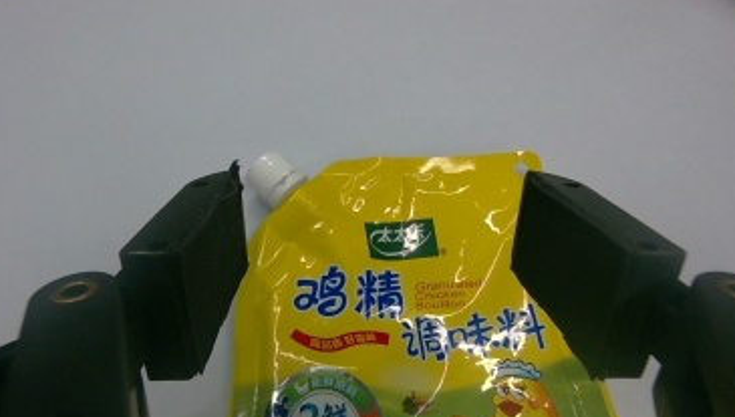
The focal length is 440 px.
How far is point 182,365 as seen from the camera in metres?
0.077

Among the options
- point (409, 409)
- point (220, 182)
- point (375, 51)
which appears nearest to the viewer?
point (220, 182)

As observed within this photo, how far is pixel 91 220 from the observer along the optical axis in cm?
19.7

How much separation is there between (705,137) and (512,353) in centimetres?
19.9

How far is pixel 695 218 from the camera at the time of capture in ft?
0.776

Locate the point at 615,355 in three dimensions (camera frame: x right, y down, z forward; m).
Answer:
(0.046, 0.027, 0.082)

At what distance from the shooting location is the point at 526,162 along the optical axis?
0.743ft

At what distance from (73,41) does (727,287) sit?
0.315m

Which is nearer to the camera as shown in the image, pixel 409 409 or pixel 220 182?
pixel 220 182

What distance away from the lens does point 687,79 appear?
0.293 metres

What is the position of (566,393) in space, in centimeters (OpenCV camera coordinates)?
(7.8, 7.2, 16.9)

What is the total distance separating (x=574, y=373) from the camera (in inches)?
6.91

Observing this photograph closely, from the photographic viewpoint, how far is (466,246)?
0.204 meters

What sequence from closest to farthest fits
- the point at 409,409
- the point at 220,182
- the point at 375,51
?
the point at 220,182, the point at 409,409, the point at 375,51

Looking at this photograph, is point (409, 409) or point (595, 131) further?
point (595, 131)

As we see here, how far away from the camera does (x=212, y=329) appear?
0.086 meters

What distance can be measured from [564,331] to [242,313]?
124 millimetres

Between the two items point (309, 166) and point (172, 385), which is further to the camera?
point (309, 166)

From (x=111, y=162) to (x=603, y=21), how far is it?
0.330 meters

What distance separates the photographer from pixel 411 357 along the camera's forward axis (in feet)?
0.563

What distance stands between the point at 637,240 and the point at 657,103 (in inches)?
9.88

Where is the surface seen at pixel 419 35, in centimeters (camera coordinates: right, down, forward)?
(3.4, -11.2, 28.8)

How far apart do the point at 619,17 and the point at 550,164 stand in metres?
0.157
